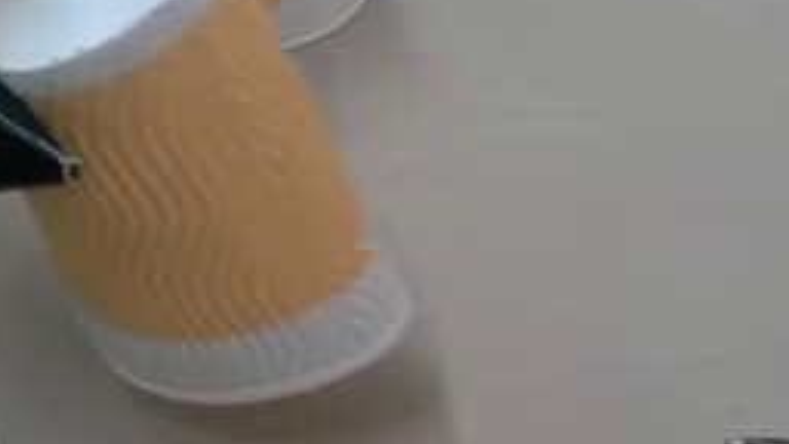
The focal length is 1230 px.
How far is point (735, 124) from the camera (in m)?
0.32
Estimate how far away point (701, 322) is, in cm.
27.6
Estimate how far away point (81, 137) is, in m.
0.23
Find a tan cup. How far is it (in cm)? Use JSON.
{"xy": [229, 275], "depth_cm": 24.5}
